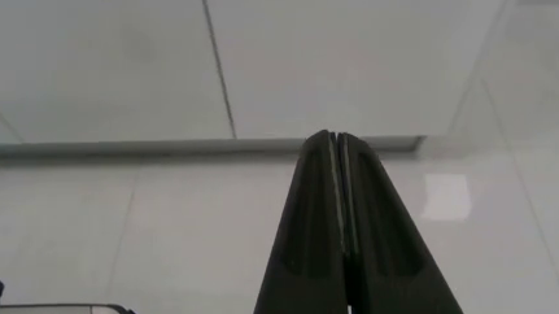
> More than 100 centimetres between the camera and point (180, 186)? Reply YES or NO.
NO
